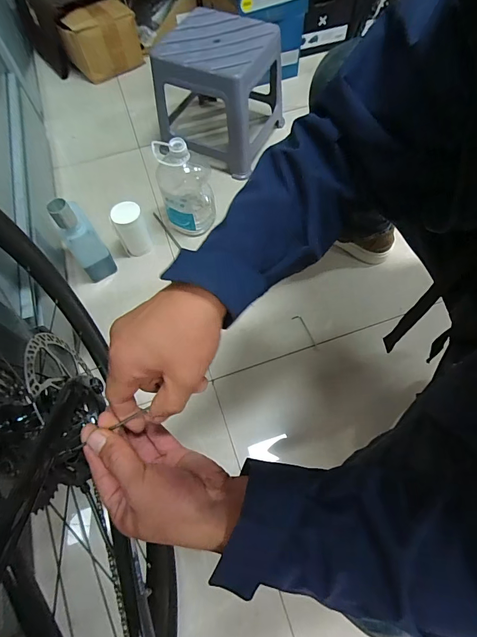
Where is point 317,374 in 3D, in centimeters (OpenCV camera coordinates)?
(17.0, 11.9, 75.5)

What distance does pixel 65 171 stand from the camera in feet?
3.408

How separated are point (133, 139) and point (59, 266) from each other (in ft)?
1.739

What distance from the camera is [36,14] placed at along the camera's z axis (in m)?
1.085

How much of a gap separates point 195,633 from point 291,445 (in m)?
0.336

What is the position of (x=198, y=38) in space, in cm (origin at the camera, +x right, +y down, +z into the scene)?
(-9.9, -68.4, 86.3)

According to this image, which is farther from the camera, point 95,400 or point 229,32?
point 229,32

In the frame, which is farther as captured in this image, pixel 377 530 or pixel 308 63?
pixel 308 63

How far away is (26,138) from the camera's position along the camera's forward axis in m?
0.919

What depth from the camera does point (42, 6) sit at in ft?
3.481

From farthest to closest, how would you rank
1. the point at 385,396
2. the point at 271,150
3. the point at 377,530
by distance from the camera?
the point at 385,396, the point at 271,150, the point at 377,530

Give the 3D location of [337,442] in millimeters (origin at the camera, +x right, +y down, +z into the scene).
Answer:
(192, 241, 686)

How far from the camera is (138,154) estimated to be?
107.3 cm

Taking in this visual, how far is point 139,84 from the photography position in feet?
3.943

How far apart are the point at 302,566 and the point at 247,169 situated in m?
0.980

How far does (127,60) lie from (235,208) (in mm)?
1224

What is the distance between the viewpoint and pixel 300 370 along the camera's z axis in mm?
758

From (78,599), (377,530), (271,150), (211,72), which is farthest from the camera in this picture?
(211,72)

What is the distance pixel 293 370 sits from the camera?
76.0 centimetres

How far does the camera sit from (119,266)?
2.874 ft

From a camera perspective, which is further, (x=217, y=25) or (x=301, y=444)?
(x=217, y=25)

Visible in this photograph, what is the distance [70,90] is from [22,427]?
1205 millimetres

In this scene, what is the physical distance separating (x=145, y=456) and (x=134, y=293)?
1.888ft
